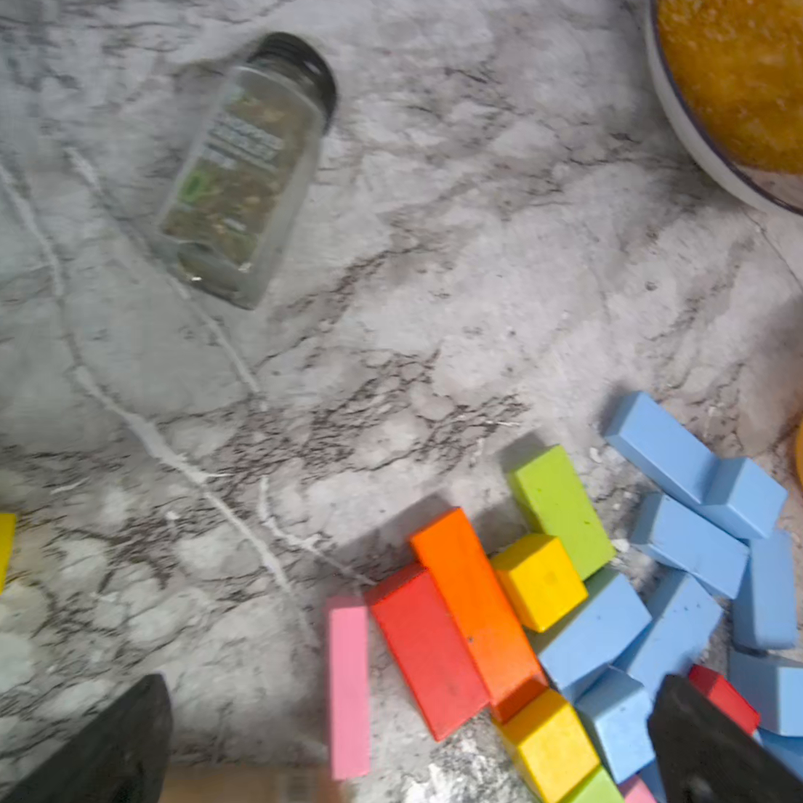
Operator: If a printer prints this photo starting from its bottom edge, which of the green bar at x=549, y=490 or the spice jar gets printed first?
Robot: the green bar
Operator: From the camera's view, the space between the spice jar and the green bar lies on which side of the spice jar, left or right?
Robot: right
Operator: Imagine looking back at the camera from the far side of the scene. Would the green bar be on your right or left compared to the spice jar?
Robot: left
